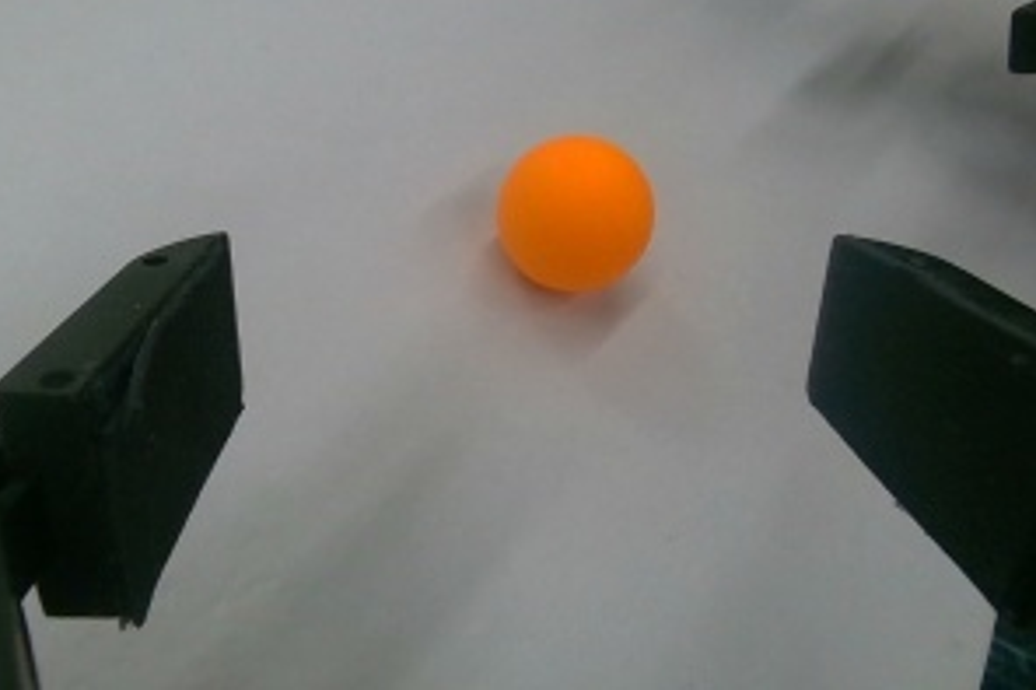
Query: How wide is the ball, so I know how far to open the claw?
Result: ~3.8 centimeters
